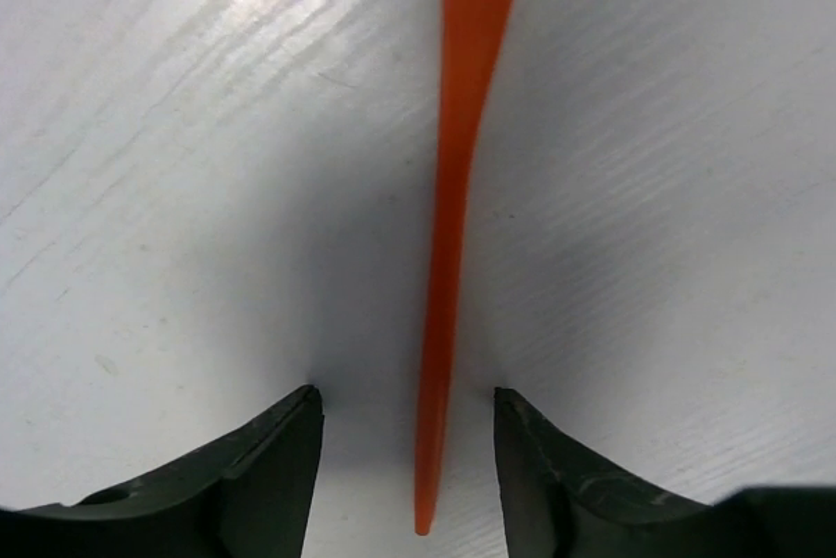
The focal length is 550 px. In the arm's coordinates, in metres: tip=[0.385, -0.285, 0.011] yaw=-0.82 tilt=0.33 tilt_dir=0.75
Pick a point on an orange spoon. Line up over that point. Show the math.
Orange spoon: pixel (472, 21)
Where the gripper would land: (406, 399)
Error right in the picture ~ 0.014 m
Error up in the picture ~ 0.090 m
Picture right, in the arm's axes = (cos(yaw), sin(yaw)) = (cos(-0.82), sin(-0.82)) = (0.682, -0.731)
Picture up, in the arm's axes = (-sin(yaw), cos(yaw)) = (0.731, 0.682)
Move = error right * picture right + error up * picture up = 0.014 * (0.682, -0.731) + 0.090 * (0.731, 0.682) = (0.075, 0.051) m
Target = tip + move = (0.385, -0.285) + (0.075, 0.051) = (0.460, -0.234) m
Length of the move = sqrt(0.075**2 + 0.051**2) = 0.091 m
Lined up to begin with (within 0.02 m)? 0.091 >= 0.02, so no
